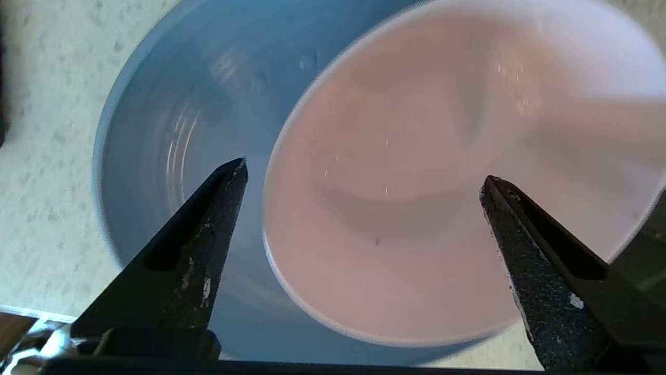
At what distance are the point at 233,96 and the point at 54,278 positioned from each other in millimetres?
140

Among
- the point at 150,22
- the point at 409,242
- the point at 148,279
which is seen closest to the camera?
the point at 148,279

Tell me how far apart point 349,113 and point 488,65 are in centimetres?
5.9

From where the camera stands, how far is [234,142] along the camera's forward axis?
0.145 m

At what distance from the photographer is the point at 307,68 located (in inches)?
5.26

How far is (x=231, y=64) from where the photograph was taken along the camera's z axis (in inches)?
5.13

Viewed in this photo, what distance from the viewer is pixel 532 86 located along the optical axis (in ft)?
0.445

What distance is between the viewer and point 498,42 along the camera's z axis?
12.8 cm

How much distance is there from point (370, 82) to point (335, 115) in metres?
0.019

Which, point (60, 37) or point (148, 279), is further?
point (60, 37)

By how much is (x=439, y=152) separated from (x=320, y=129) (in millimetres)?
54

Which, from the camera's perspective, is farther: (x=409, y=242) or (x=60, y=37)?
(x=409, y=242)

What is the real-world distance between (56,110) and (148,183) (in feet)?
0.144

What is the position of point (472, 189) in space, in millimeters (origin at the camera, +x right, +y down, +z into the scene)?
(66, -1, 161)

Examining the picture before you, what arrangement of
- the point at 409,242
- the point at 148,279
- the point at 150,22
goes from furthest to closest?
1. the point at 409,242
2. the point at 150,22
3. the point at 148,279

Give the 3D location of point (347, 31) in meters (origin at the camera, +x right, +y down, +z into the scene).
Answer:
(0.005, -0.061, 0.127)

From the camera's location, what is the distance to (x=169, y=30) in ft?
0.398

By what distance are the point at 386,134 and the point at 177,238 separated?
9.4cm

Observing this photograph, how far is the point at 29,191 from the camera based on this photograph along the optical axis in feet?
0.505

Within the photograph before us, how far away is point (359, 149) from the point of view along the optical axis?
14.5cm

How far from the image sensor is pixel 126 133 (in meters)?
0.141

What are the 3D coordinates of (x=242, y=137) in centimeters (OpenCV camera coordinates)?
(-3.9, -2.3, 14.4)
